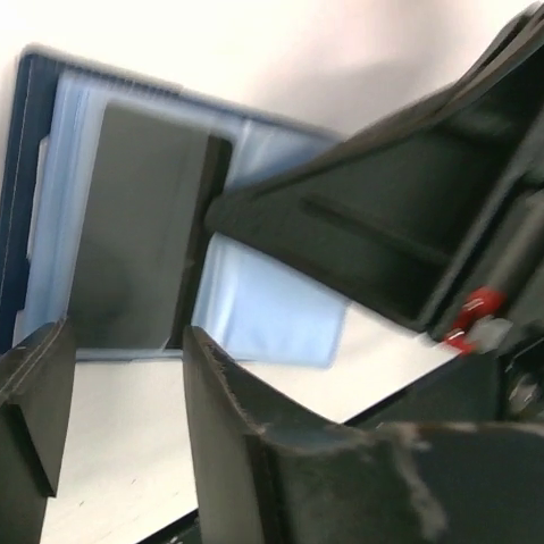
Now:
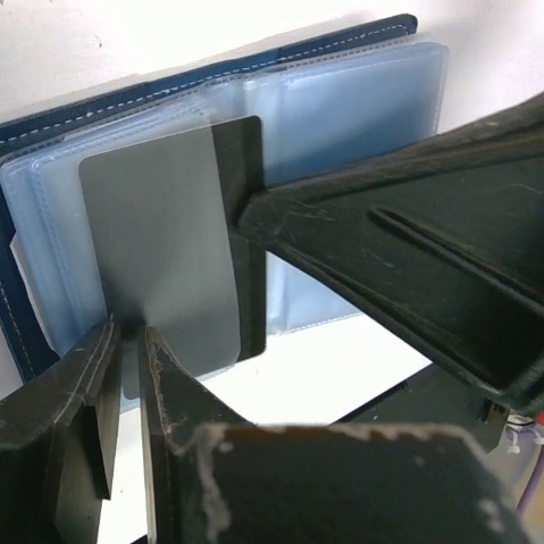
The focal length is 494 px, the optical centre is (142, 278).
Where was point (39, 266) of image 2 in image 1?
[49, 259]
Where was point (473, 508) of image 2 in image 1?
on the gripper
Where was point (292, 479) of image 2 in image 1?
on the gripper
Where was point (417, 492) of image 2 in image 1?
on the gripper
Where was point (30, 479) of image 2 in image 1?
on the gripper
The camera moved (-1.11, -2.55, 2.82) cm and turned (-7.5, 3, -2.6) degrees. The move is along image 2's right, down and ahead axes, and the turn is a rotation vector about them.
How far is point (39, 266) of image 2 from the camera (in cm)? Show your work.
Same point in image 1: (49, 259)
Lens distortion: small
Without the rotation = (49, 259) rotated by (7.5, -3, 2.6) degrees = (23, 188)
Parallax in y = 188 − 266 = -78 px
Pixels from centre = 188 − 278 = -90 px
Depth = (focal length × move down − pixels from centre × move ahead) ÷ parallax = (494 × (-2.55) − (-90) × 2.82) ÷ (-78) = (-1259.7 − (-253.8)) ÷ (-78) = -1005.9 ÷ (-78) = 12.9 cm
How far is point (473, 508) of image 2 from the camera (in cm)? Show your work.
Same point in image 1: it moves with the camera, so can't triangulate
Estimated depth ≈ 3.0 cm
